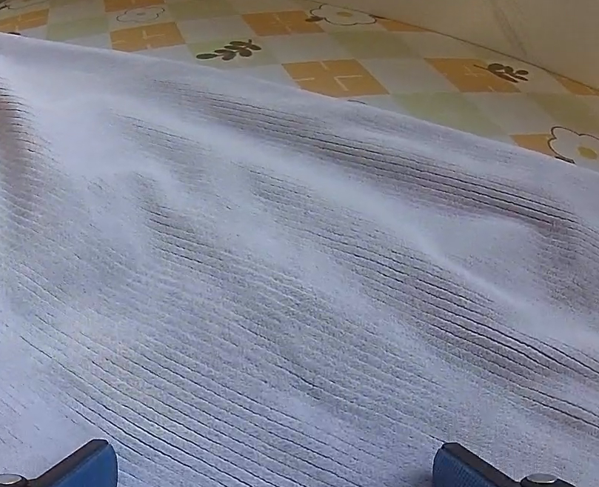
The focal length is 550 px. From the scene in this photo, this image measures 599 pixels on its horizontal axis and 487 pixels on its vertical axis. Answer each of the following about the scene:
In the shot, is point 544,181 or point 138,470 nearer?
point 138,470

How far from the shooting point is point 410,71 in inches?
13.64

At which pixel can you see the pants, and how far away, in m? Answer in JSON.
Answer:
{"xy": [252, 259], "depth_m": 0.183}

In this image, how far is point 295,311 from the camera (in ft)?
0.557

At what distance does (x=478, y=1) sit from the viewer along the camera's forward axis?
1.344 feet

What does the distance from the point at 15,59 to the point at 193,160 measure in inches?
6.26

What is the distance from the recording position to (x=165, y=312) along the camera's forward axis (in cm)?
16.8

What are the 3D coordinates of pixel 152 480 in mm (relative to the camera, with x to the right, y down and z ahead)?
(-38, 61, 130)

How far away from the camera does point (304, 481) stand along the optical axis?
0.133 meters

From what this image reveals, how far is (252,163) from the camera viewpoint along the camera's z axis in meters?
0.221

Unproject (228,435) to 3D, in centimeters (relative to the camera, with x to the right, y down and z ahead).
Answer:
(-1.9, 5.1, 14.1)

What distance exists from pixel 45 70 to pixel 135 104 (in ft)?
0.248

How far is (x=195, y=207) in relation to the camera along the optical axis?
0.654ft

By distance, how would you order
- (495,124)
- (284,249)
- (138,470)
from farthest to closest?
1. (495,124)
2. (284,249)
3. (138,470)

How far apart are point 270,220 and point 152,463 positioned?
0.096m

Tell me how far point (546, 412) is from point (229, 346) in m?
0.099

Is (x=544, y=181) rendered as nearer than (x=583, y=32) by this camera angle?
Yes

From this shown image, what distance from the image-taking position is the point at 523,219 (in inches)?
8.21
